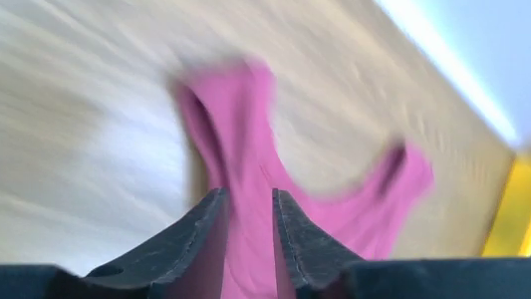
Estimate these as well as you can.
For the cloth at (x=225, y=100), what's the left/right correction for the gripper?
left 0.9 inches

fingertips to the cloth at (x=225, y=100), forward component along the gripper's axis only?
about 4.9 inches

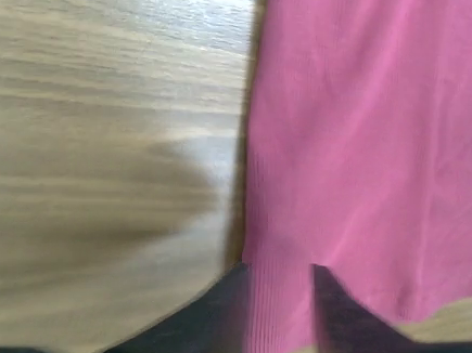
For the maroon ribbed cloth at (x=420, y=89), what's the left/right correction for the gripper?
right 2.6 inches

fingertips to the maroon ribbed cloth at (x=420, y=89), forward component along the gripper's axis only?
about 3.9 inches

